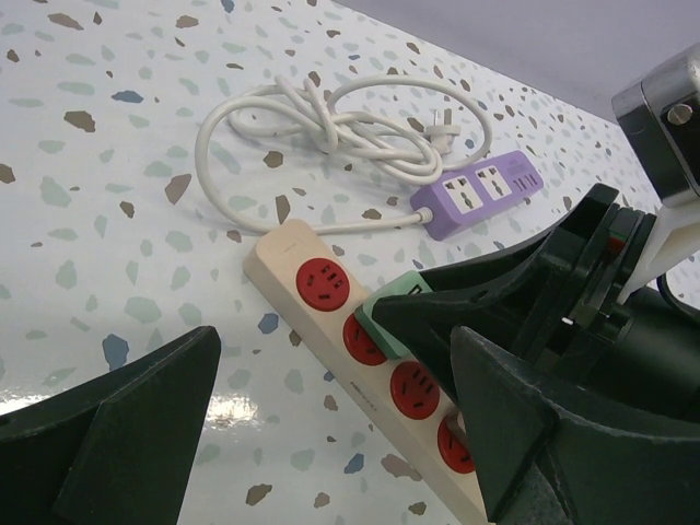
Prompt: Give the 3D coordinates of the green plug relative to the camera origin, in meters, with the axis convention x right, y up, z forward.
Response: (0.028, -0.011, 0.239)

